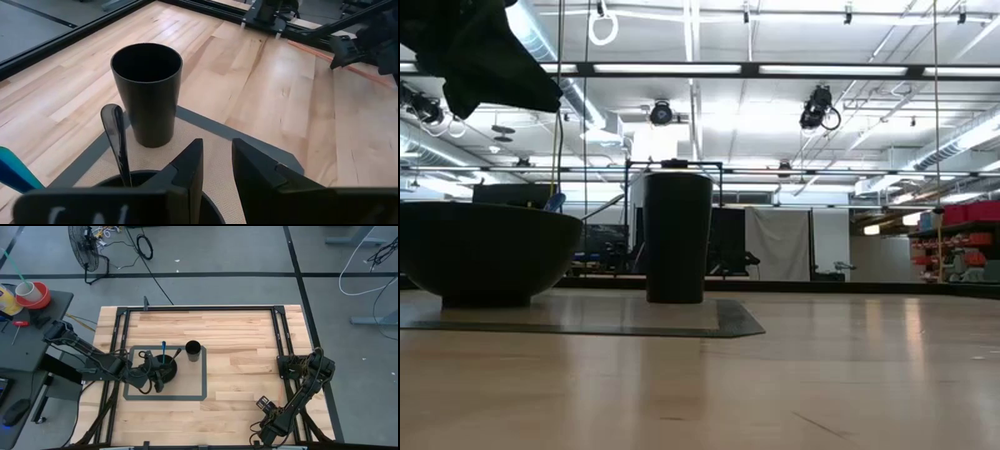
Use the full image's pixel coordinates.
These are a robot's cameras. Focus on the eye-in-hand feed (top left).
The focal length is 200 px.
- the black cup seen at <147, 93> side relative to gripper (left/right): Left.
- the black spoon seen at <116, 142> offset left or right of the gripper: 8.8 cm left.
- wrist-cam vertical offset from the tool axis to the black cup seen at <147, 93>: 0.3 cm up.
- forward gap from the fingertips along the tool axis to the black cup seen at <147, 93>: 10.8 cm.
